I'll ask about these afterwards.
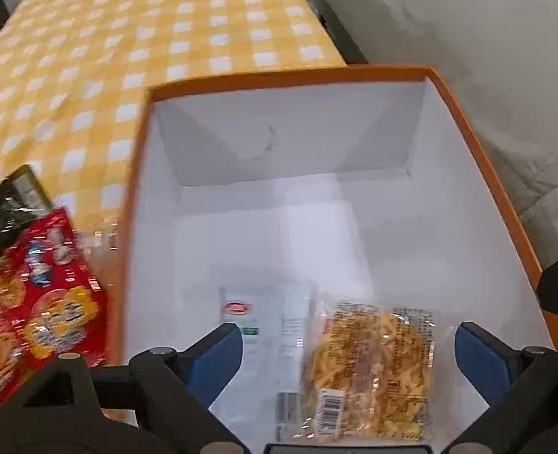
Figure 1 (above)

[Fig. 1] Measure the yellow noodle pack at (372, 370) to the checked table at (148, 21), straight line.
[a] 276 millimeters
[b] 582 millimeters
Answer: [b] 582 millimeters
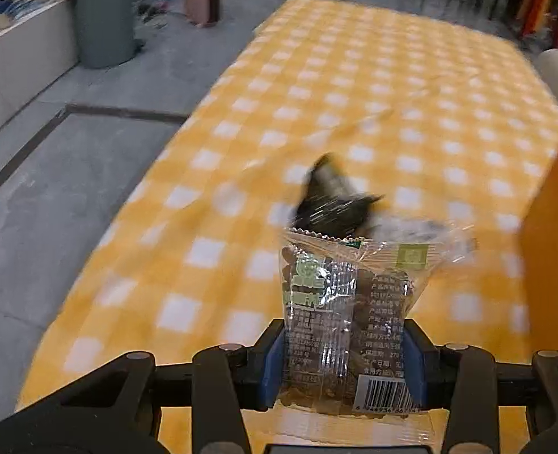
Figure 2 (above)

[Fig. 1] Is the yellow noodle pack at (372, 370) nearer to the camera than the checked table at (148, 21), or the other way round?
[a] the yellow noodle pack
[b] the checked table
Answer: [a] the yellow noodle pack
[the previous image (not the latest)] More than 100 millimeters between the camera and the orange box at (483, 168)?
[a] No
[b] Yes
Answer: [b] Yes
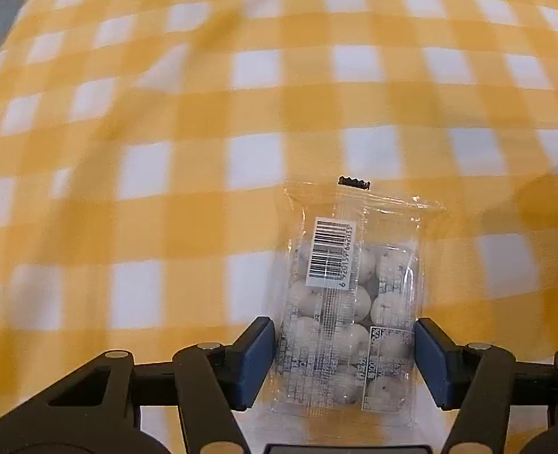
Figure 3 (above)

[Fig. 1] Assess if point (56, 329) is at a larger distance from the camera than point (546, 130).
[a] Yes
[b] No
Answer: [b] No
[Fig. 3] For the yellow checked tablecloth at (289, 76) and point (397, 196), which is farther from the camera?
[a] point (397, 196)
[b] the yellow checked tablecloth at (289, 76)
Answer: [b] the yellow checked tablecloth at (289, 76)
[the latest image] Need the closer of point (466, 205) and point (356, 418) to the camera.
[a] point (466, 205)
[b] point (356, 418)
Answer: [b] point (356, 418)
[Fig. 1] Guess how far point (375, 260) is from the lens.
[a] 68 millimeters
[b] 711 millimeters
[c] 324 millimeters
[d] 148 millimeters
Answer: [c] 324 millimeters
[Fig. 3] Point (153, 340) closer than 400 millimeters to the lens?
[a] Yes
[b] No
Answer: [a] Yes
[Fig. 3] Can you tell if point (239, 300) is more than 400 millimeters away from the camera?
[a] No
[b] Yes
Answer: [a] No
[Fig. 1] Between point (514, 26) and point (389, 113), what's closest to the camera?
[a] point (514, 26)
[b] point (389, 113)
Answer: [b] point (389, 113)
